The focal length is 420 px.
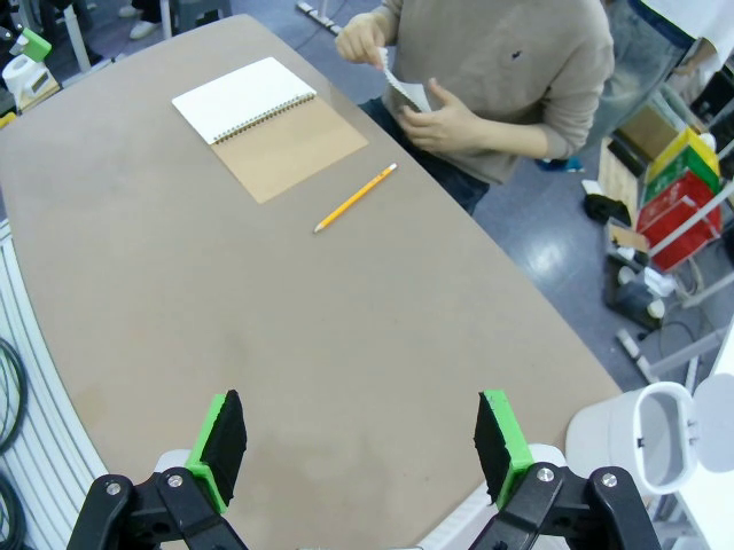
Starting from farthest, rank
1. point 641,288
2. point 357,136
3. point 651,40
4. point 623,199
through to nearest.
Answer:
point 623,199 → point 641,288 → point 651,40 → point 357,136

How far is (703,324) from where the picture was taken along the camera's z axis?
6.137 ft

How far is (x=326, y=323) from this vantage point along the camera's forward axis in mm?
500

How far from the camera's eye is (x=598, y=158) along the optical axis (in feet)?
7.23

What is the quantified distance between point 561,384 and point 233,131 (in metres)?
0.61

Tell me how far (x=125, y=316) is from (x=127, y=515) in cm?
44.6

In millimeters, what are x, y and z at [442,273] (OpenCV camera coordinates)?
(100, -15, 561)

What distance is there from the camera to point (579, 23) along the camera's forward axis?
50.1cm

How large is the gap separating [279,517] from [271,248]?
32.8 centimetres

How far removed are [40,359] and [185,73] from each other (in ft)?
1.78

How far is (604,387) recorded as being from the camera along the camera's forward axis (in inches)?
21.03

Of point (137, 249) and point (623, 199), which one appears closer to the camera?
point (137, 249)

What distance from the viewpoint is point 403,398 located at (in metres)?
0.48

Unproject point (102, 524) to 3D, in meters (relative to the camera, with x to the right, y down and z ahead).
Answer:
(-0.059, 0.054, 0.068)

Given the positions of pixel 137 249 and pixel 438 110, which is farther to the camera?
pixel 438 110

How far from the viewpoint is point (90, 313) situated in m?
0.44

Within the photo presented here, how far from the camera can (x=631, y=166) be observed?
221.1 cm

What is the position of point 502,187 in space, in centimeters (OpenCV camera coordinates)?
(64.8, -46.7, 190.4)

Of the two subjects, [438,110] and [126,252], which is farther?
[438,110]

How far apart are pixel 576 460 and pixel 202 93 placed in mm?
794

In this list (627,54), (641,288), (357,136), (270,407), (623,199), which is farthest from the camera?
(623,199)

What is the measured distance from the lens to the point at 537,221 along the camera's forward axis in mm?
1864

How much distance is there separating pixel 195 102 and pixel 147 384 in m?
0.46
